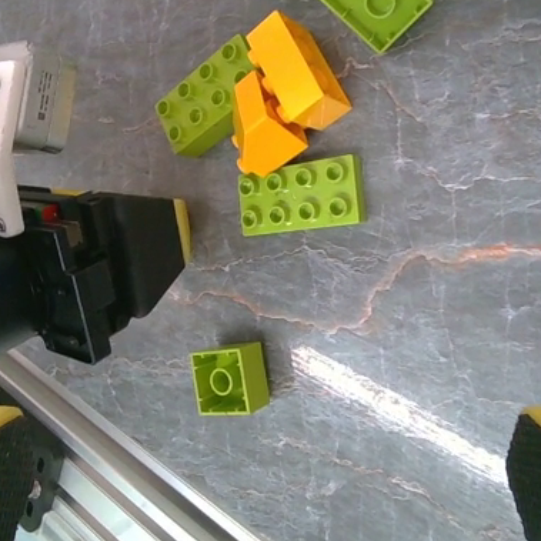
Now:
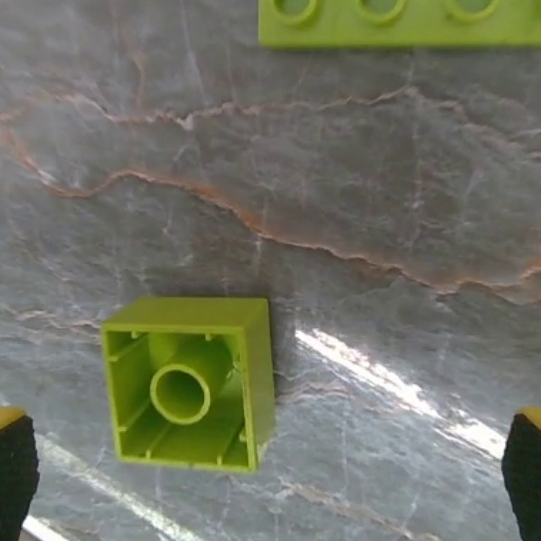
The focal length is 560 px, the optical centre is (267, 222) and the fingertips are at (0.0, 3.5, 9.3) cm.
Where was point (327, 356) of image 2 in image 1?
[290, 369]
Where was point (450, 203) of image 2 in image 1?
[327, 292]
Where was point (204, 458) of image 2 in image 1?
[231, 410]
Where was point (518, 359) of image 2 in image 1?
[366, 362]
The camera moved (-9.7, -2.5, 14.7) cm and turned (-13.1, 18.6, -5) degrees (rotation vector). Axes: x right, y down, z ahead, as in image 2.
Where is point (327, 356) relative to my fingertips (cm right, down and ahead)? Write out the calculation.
In image 1: (290, 369)
Lens distortion: small
Without the rotation = (290, 369) rotated by (13.1, -18.6, 5) degrees = (98, 234)
Disparity in x = 98 - 327 = -229 px
Pixels from centre = 98 - 267 = -169 px
Depth = (focal length * move right - pixels from centre * move ahead) / disparity = (560 * (-9.7) - (-169) * 14.7) / (-229) = (-5432 - (-2484.3)) / (-229) = -2947.7 / (-229) = 12.9 cm
Right of the camera = (x - centre x) * depth / focal length = (327 - 267) * 12.9 / 560 = 1.4 cm
Down from the camera = (y - centre y) * depth / focal length = (356 - 222) * 12.9 / 560 = 3.1 cm
Offset = (right, down, depth) - fingertips = (1.4, 3.1, 12.9) - (0.0, 3.5, 9.3) = (1.4, -0.4, 3.6) cm
Would closing now pinch that exact spot? no
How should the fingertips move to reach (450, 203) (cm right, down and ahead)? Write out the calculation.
In image 1: (327, 292)
Lens distortion: small
Without the rotation = (327, 292) rotated by (13.1, -18.6, 5) degrees = (142, 159)
Disparity in x = 142 - 450 = -308 px
Pixels from centre = 142 - 267 = -125 px
Depth = (focal length * move right - pixels from centre * move ahead) / disparity = (560 * (-9.7) - (-125) * 14.7) / (-308) = (-5432 - (-1837.5)) / (-308) = -3594.5 / (-308) = 11.7 cm
Right of the camera = (x - centre x) * depth / focal length = (450 - 267) * 11.7 / 560 = 3.8 cm
Down from the camera = (y - centre y) * depth / focal length = (203 - 222) * 11.7 / 560 = -0.4 cm
Offset = (right, down, depth) - fingertips = (3.8, -0.4, 11.7) - (0.0, 3.5, 9.3) = (3.8, -3.9, 2.4) cm
Would closing now pinch that exact spot? no
